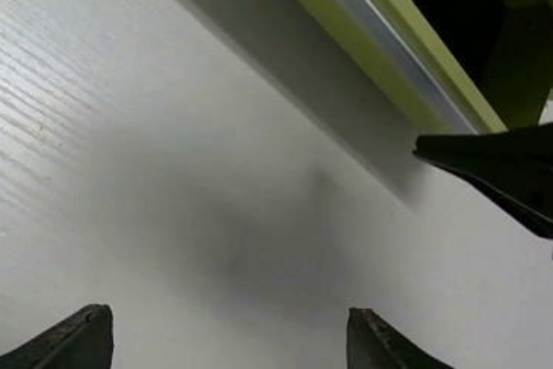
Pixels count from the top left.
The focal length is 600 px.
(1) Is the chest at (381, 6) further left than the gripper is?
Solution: No
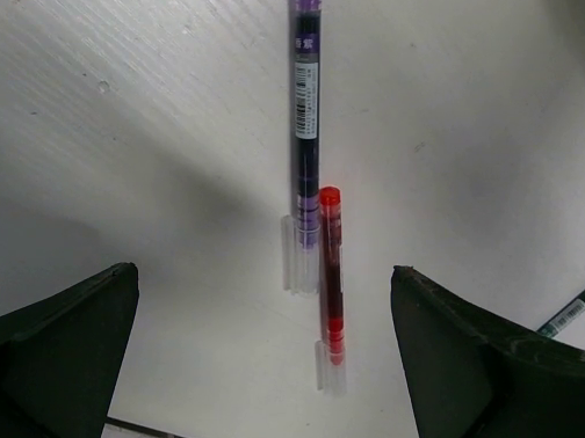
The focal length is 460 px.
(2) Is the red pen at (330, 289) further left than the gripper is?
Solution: No
